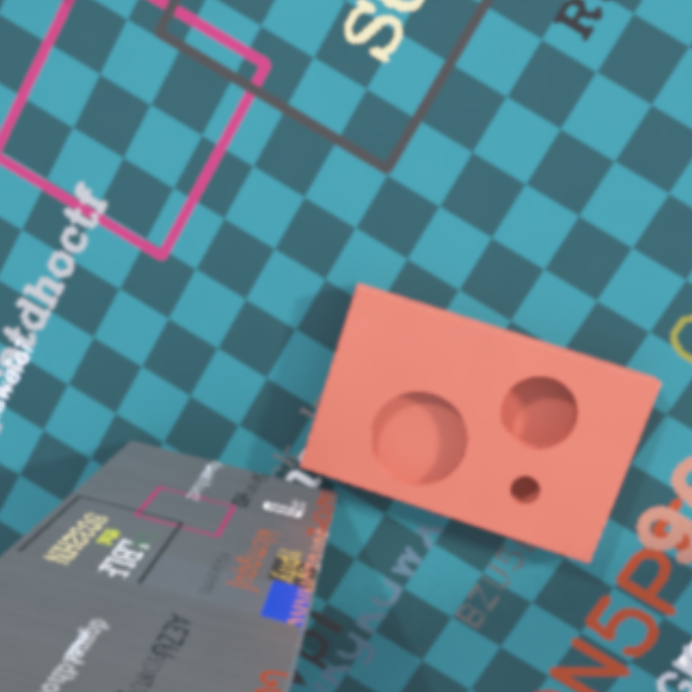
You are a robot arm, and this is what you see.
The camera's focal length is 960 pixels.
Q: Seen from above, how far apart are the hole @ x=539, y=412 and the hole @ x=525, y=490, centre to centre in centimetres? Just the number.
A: 2.8
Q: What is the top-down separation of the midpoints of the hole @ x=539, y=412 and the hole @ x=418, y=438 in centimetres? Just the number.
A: 4.3
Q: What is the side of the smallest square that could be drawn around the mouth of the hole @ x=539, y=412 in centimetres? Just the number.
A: 2.6
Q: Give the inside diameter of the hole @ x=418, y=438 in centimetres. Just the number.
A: 3.5
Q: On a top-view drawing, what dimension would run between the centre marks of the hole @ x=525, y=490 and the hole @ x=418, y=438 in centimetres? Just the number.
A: 4.2
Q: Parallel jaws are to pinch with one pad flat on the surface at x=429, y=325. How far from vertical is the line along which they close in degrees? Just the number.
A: 1
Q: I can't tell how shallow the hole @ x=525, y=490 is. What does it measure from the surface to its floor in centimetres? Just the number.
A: 0.8
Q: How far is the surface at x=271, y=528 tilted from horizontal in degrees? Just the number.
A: 90
